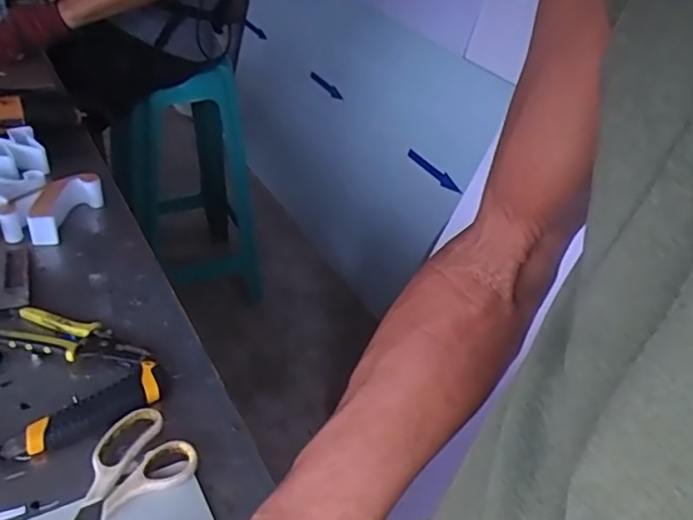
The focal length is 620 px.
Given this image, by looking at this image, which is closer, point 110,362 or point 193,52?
point 110,362

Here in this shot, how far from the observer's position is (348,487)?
0.359 meters

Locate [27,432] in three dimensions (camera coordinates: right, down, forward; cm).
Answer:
(-28.3, 15.2, 53.7)

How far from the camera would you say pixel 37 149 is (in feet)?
2.882

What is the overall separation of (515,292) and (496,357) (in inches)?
1.72

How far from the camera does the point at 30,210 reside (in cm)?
77.6

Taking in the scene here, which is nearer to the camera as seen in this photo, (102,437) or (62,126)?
(102,437)

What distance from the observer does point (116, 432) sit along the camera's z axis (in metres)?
0.547

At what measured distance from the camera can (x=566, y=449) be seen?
0.271m

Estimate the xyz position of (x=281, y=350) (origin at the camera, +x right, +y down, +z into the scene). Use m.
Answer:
(-0.182, 0.253, 1.734)

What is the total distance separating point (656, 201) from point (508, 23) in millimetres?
1317

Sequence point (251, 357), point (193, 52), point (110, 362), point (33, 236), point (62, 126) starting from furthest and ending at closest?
1. point (251, 357)
2. point (193, 52)
3. point (62, 126)
4. point (33, 236)
5. point (110, 362)

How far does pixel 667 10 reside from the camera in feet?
0.735

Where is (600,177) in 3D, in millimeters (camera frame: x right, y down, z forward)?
(104, -34, 260)

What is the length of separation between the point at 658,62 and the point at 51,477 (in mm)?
537

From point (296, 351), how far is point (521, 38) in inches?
38.36

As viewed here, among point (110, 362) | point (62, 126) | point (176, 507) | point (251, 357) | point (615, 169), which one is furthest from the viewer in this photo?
point (251, 357)

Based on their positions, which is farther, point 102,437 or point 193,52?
point 193,52

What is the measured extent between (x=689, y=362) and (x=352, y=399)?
8.76 inches

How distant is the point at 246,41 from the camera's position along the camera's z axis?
2430 mm

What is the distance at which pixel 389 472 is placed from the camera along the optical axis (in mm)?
366

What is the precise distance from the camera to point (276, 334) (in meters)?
1.808

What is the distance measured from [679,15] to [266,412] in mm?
1467
